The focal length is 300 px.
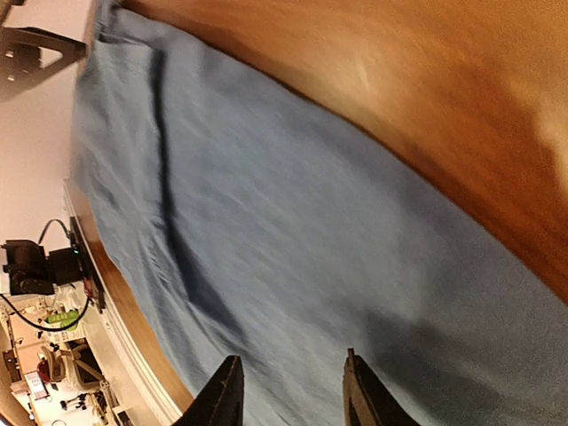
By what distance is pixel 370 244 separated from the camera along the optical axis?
0.322 ft

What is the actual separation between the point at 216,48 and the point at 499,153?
0.135 metres

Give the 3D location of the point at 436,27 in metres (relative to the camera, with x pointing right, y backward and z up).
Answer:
(0.045, -0.072, 0.056)

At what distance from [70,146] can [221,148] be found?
526 mm

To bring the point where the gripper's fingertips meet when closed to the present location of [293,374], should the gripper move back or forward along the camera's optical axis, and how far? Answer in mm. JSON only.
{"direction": "forward", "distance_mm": 38}

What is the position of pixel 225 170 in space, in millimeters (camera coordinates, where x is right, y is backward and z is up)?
(-29, -137, 19)

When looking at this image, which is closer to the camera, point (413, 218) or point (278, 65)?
point (413, 218)

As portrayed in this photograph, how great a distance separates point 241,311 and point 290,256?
0.049 metres

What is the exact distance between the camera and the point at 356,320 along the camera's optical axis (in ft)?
0.345

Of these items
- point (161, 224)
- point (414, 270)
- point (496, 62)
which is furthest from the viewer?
point (161, 224)

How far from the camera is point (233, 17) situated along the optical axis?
0.412 feet

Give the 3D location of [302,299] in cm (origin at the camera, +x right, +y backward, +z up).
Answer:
(0.6, -12.1, -3.7)

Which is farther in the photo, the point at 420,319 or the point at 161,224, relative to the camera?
the point at 161,224

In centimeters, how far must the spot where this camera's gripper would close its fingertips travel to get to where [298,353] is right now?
3.5

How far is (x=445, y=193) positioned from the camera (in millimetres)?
81

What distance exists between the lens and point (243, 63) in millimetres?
125

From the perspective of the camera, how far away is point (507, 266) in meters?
0.070

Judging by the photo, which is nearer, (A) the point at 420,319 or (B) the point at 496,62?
(B) the point at 496,62

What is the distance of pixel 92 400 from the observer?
214.6 cm

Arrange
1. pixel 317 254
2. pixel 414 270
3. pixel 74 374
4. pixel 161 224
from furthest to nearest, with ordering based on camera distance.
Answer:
pixel 74 374 → pixel 161 224 → pixel 317 254 → pixel 414 270

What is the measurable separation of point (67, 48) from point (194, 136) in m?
0.184

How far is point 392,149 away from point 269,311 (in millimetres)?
90

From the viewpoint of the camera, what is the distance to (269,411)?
149 millimetres

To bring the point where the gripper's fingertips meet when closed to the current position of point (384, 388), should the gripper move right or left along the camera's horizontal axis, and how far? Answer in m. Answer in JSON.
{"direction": "right", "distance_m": 0.024}

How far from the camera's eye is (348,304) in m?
0.107

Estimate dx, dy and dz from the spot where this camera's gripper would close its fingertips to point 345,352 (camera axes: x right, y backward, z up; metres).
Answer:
(0.021, -0.016, -0.001)

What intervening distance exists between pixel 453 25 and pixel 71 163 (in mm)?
603
